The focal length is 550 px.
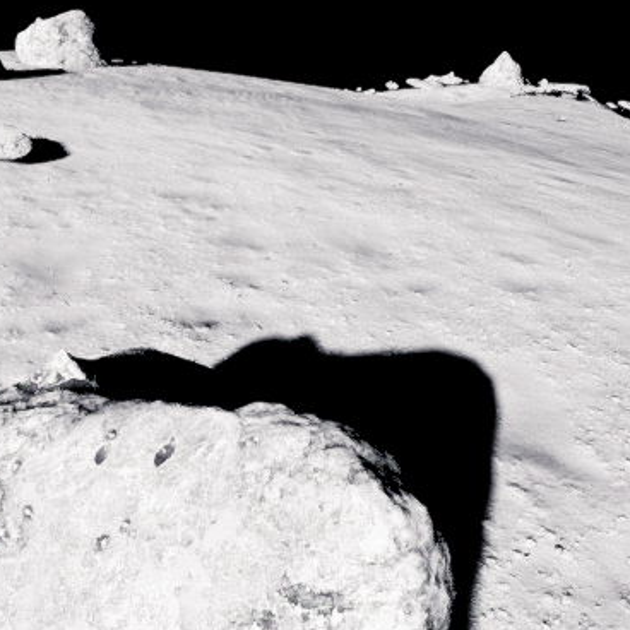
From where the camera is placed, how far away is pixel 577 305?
681 centimetres

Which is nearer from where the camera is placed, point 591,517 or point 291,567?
point 291,567

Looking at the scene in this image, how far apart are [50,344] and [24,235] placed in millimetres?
2937

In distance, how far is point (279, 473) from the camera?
67.5 inches

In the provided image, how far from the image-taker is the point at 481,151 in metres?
14.9

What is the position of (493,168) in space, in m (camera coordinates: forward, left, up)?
(13.12, -4.30, 3.50)

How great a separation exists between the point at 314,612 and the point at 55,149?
12.0m

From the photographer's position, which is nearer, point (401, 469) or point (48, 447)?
point (401, 469)

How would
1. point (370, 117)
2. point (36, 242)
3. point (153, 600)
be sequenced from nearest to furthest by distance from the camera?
point (153, 600) → point (36, 242) → point (370, 117)

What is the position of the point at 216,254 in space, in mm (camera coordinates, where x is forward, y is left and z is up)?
(7534, 1329, 820)

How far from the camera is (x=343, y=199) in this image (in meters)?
9.91

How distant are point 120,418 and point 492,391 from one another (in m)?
3.87

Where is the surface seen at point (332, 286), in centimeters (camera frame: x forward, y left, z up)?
(688, -23, 35)

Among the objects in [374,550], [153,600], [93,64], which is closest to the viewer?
[374,550]

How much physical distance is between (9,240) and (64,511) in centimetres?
668

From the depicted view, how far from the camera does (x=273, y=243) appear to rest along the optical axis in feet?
26.1

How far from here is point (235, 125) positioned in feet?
48.5

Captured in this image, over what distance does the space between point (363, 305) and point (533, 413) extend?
7.73ft

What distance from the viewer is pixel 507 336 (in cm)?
606

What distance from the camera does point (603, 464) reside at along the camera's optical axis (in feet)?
14.4

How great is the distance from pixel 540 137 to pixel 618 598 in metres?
18.4

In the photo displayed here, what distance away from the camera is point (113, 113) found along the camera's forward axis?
14.9 meters

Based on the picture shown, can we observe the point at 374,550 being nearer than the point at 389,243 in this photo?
Yes
